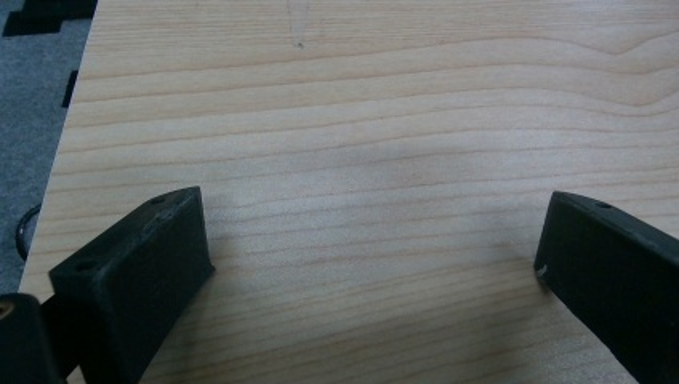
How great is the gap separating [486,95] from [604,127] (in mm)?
40

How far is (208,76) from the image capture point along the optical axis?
0.125 meters

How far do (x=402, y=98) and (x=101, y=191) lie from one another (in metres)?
0.101

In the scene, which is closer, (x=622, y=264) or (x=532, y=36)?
(x=622, y=264)

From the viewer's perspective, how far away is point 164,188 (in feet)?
0.346

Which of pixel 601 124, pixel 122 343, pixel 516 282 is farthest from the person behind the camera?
pixel 601 124

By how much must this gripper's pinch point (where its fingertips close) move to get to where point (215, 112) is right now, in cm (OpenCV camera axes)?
(-5.2, -3.4, 0.4)

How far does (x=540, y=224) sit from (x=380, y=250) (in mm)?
48

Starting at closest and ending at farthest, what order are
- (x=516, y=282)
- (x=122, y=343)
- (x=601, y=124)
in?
(x=122, y=343) → (x=516, y=282) → (x=601, y=124)

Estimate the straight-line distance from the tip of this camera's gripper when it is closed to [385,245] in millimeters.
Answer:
17

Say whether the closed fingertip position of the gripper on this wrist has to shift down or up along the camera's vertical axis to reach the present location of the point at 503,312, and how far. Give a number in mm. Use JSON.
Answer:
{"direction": "down", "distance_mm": 24}

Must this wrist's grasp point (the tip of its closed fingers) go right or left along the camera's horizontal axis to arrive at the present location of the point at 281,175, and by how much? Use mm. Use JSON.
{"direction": "left", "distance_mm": 28}

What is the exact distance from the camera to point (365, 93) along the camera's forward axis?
122mm

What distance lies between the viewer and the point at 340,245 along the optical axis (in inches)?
3.87

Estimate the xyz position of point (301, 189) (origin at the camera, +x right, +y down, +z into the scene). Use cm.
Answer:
(-1.1, -0.1, 10.6)

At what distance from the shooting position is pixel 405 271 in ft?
0.313

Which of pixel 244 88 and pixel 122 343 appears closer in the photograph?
pixel 122 343

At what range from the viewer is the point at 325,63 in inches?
5.03

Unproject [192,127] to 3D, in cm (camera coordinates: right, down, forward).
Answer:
(-4.9, -2.2, 11.5)

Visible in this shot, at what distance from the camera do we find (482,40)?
0.134 metres

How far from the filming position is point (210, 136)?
0.113m

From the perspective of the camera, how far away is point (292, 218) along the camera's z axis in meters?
0.102

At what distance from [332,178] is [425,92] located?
0.047 meters

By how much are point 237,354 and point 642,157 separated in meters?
0.136

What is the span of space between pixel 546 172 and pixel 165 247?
4.29 inches

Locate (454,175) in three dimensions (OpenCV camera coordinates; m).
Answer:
(0.036, -0.005, 0.108)
